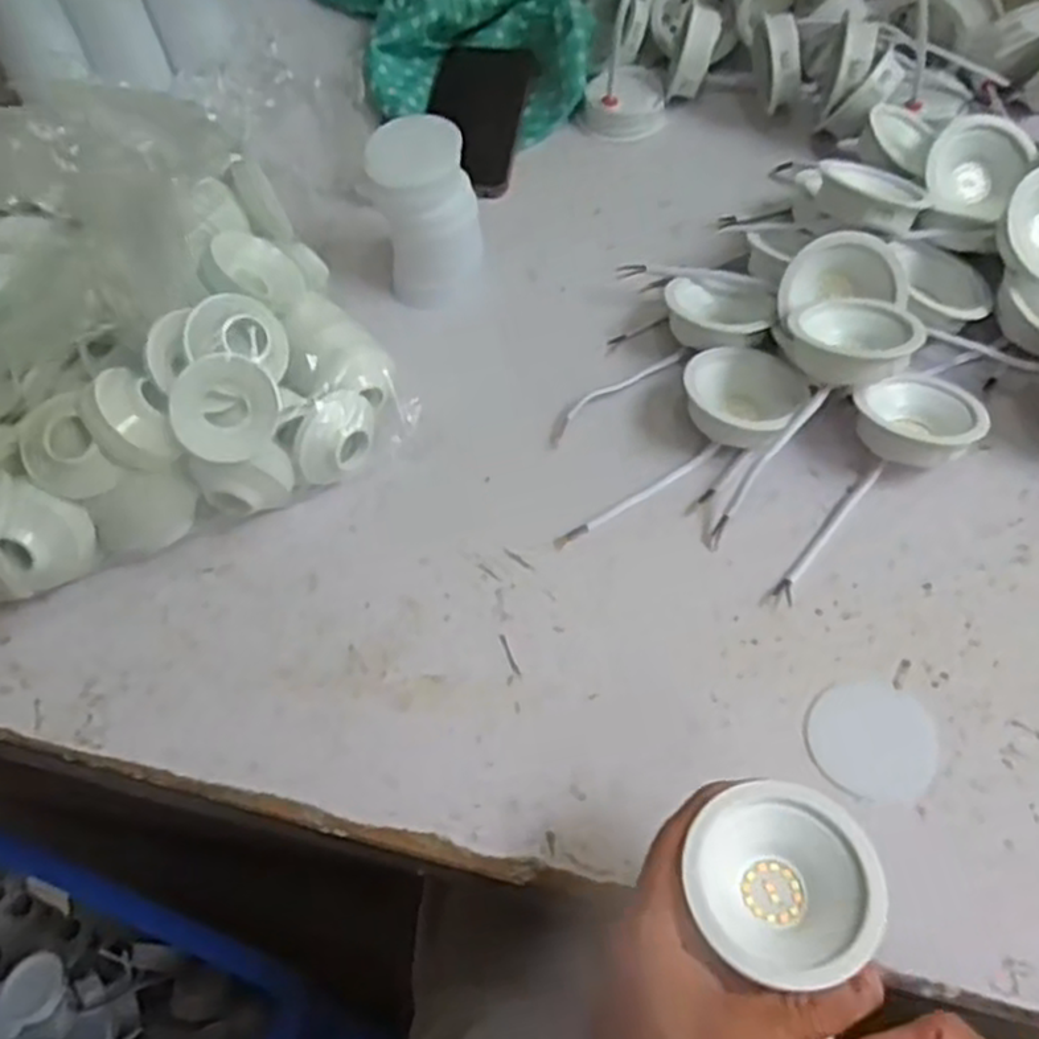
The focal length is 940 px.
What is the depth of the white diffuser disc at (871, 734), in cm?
45.4
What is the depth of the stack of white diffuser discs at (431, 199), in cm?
61.1
